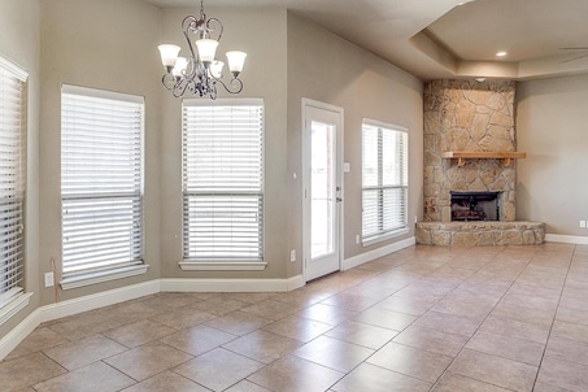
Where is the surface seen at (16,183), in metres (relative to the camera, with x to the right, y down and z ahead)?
(-2.20, -0.10, 2.96)

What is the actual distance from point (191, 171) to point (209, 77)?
1.59 metres

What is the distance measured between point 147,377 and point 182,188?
2.20m

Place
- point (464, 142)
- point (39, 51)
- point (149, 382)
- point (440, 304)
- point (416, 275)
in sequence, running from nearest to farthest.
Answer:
point (149, 382), point (39, 51), point (440, 304), point (416, 275), point (464, 142)

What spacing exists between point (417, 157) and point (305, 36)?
13.2 ft

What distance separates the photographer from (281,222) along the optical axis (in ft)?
14.9

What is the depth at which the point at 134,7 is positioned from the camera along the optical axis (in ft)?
12.9

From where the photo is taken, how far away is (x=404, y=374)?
2778 mm

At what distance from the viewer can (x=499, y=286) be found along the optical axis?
5.06 meters

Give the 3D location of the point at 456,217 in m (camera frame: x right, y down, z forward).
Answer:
(3.16, 0.41, 8.48)

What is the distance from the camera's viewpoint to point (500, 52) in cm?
735

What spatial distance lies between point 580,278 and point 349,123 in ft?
11.2

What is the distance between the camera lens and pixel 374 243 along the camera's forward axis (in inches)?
255

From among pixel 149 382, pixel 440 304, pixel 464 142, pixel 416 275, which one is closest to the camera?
pixel 149 382

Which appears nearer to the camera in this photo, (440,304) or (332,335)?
(332,335)

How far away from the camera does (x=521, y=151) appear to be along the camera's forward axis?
852cm

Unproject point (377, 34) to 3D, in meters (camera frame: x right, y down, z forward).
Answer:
(1.05, -2.10, 5.35)

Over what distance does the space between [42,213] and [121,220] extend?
789mm

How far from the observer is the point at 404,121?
736 centimetres

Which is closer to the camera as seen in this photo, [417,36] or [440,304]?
[440,304]

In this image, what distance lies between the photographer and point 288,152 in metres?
4.53

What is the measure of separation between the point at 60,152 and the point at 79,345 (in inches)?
66.2

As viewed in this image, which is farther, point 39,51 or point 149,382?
point 39,51
